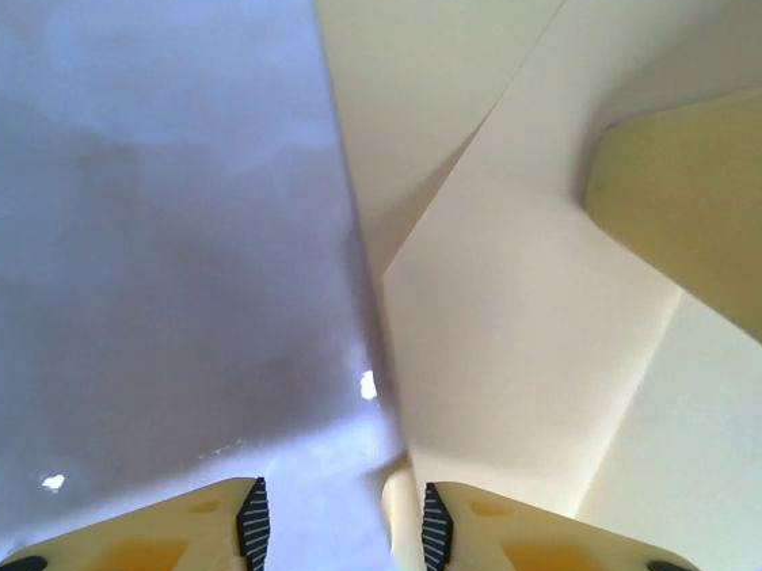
Question: tcp to the plane @ [402, 513] along the approach axis, how far
A: 3.3 centimetres
B: 2.2 centimetres
Answer: B

Question: In the photo, does the plane @ [402, 513] appear to the left of the hand?
A: No
B: Yes
Answer: A

